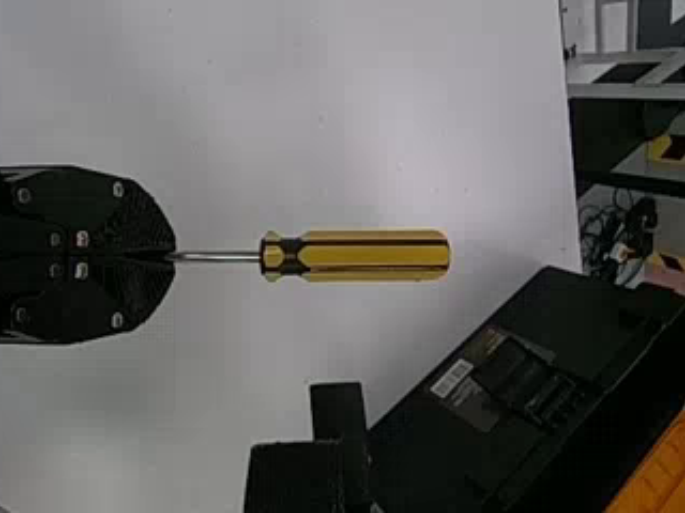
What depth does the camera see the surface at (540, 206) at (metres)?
about 0.52 m
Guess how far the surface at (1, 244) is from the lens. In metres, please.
about 0.11 m
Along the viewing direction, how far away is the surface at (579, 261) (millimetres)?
about 612 mm
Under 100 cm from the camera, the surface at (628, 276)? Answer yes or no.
no
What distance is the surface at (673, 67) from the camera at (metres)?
about 1.34 m
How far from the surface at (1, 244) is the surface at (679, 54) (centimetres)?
about 175 cm
